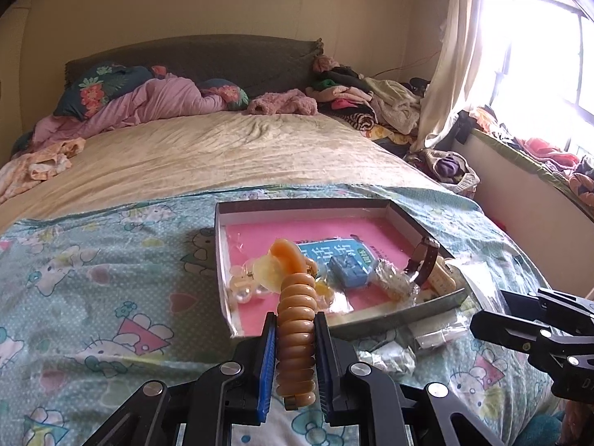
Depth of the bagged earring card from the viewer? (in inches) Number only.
14.1
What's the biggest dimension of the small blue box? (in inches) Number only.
1.8
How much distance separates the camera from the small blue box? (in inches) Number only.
11.0
